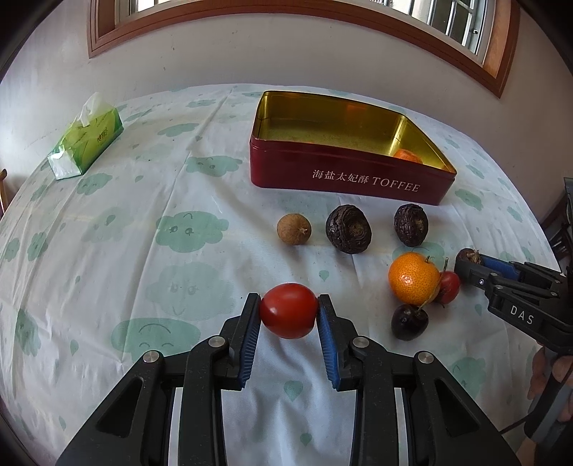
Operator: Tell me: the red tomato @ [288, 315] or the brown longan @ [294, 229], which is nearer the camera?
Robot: The red tomato
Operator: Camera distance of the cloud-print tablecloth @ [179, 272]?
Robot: 0.149 m
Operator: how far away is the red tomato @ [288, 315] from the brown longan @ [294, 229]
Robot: 0.071 m
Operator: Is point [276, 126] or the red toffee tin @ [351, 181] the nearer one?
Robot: The red toffee tin @ [351, 181]
